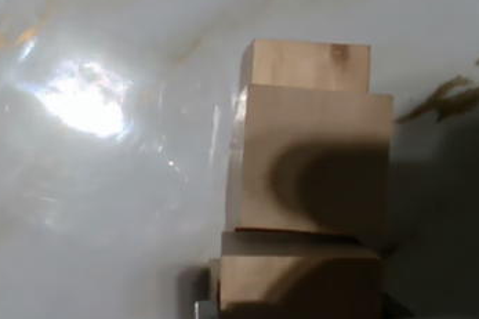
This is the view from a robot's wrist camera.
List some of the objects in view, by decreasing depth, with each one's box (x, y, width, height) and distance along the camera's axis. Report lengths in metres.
1. wooden block: [240, 40, 130, 54]; 0.253 m
2. wooden block: [226, 84, 166, 152]; 0.206 m

